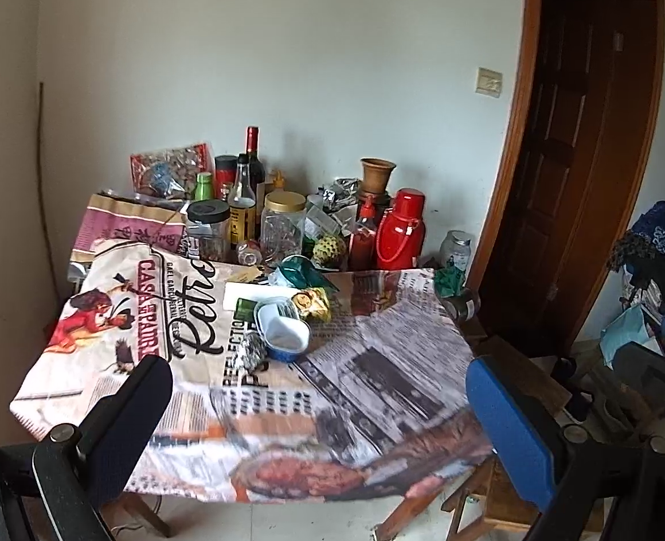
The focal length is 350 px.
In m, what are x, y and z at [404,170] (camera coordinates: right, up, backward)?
(0.220, 0.301, -1.024)

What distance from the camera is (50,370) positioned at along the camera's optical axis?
0.416 metres

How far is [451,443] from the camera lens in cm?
43.2

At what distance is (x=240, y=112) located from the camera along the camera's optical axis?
0.879 meters

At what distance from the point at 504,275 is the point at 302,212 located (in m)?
1.726

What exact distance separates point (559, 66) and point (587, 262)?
103.9 centimetres

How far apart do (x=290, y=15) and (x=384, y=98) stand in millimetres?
353

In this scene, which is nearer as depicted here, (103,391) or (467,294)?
(103,391)

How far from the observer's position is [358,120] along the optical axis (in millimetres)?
931

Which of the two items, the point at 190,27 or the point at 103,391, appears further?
the point at 190,27

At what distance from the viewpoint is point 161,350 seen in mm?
513

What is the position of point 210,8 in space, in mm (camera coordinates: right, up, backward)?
(-321, 698, -709)

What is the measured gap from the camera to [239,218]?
2.543ft

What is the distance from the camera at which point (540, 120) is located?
157.4cm

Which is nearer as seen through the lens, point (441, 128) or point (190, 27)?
point (190, 27)

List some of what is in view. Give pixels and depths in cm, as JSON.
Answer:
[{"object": "green wrapper", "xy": [300, 269], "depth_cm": 59.8}, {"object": "red thermos", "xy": [401, 229], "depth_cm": 72.7}, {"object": "printed cloth", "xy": [375, 347], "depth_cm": 58.6}, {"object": "yellow-green wrapper", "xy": [311, 304], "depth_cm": 60.7}, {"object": "wooden stool", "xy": [500, 497], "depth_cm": 58.7}, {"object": "crumpled foil ball", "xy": [252, 350], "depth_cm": 48.4}]

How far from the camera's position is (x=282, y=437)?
41.6cm

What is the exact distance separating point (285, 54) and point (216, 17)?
0.735 feet
